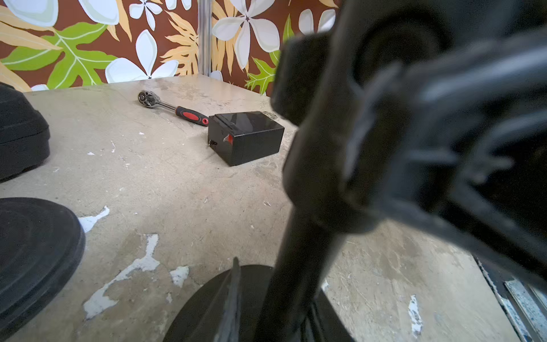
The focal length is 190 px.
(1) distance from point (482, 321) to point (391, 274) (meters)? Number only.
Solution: 0.079
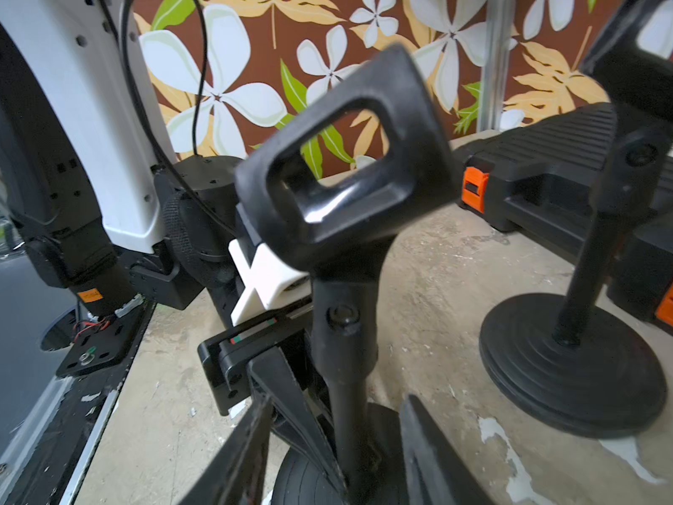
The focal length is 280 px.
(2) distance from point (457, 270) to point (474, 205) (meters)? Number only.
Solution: 0.107
